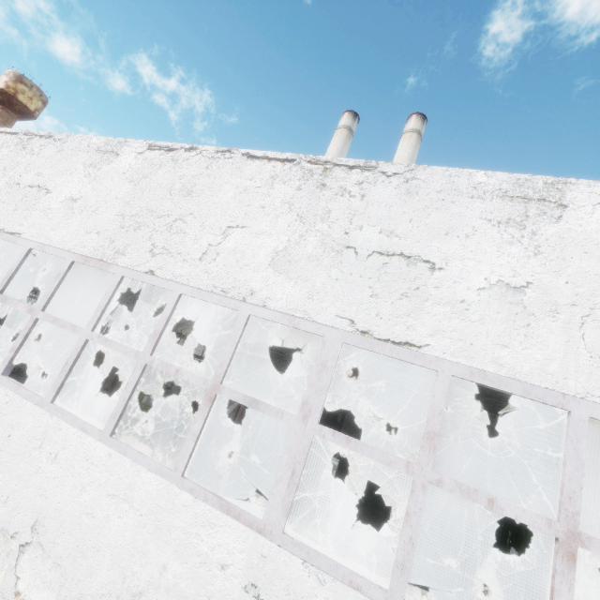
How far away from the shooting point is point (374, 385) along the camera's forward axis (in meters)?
20.7

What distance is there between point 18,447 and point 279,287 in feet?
14.9

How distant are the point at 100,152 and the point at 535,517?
30.7 feet

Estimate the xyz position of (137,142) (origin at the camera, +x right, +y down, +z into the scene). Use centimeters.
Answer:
(-352, -341, 648)

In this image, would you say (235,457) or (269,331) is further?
(269,331)

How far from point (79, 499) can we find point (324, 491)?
701 centimetres

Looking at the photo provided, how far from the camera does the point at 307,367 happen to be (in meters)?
22.2

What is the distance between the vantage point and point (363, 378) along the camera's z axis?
69.0 ft

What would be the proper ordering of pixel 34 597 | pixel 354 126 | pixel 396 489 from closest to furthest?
pixel 34 597 < pixel 396 489 < pixel 354 126

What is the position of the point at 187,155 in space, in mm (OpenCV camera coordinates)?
(-2214, -2863, 5930)

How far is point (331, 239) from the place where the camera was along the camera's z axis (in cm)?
446

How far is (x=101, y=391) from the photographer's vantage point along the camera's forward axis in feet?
39.5

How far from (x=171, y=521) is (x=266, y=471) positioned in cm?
667

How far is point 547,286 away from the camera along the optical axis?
3535 mm

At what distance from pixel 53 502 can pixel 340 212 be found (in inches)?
223

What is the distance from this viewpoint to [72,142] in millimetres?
7090

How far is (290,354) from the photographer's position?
901 inches

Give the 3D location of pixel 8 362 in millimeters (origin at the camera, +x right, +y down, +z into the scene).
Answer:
(-4988, 1068, 5141)

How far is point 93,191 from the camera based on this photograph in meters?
6.22

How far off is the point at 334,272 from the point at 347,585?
3.48 m

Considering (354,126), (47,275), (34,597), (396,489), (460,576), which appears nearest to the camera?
(34,597)

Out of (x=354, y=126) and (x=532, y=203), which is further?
(x=354, y=126)

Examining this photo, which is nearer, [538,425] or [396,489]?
[396,489]
